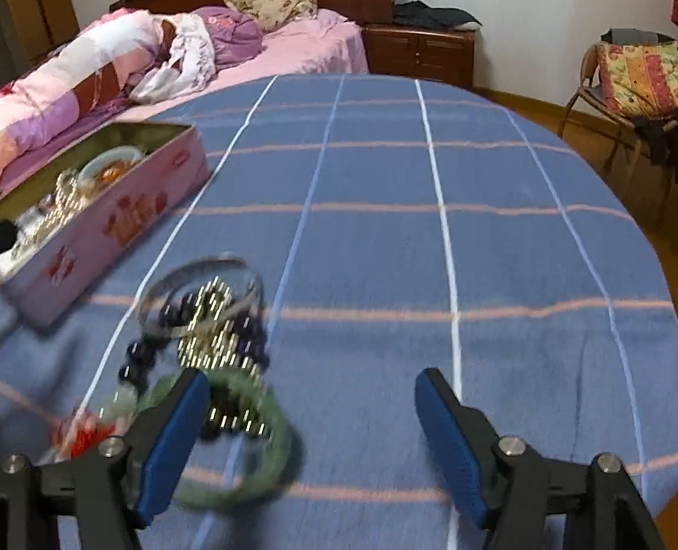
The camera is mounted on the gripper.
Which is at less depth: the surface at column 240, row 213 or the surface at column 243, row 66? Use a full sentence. Out of the surface at column 240, row 213 and the surface at column 243, row 66, closest to the camera is the surface at column 240, row 213.
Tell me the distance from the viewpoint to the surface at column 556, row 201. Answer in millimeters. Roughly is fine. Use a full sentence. From where the picture was taken, the surface at column 556, row 201 is about 226 millimetres away.
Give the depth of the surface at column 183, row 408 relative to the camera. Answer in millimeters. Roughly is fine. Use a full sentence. The surface at column 183, row 408 lies at roughly 87 millimetres from the camera.
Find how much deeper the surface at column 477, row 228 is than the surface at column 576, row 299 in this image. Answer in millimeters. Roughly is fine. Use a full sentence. Seen from the camera, the surface at column 477, row 228 lies further off than the surface at column 576, row 299 by about 52 millimetres.
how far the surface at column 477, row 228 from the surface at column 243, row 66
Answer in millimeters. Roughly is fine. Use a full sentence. The direct distance between the surface at column 477, row 228 and the surface at column 243, row 66 works out to 1175 millimetres.
